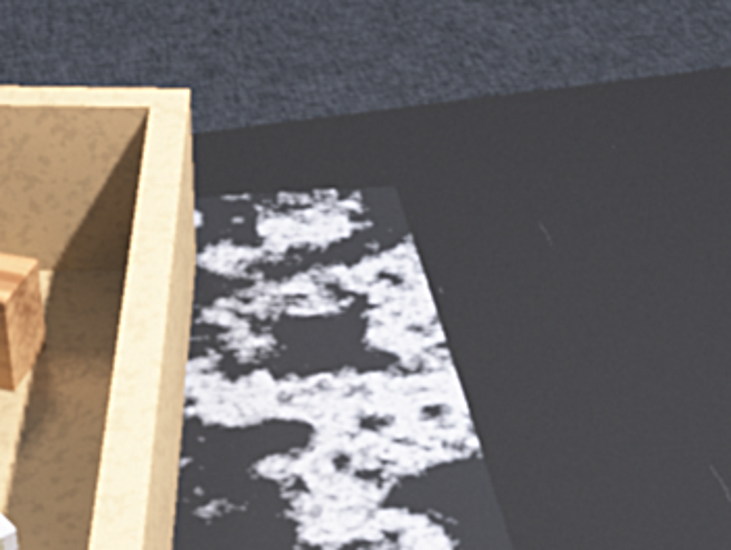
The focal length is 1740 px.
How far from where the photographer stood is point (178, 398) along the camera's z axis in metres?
0.589

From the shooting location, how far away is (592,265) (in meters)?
0.696

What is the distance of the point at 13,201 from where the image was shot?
2.160 ft

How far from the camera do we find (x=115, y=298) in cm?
66.2

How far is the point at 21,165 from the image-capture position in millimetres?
650

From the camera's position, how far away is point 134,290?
0.543 metres

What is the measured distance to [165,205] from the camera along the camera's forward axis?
0.584 m

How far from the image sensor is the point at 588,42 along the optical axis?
9.027 ft

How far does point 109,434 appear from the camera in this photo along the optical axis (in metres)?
0.487
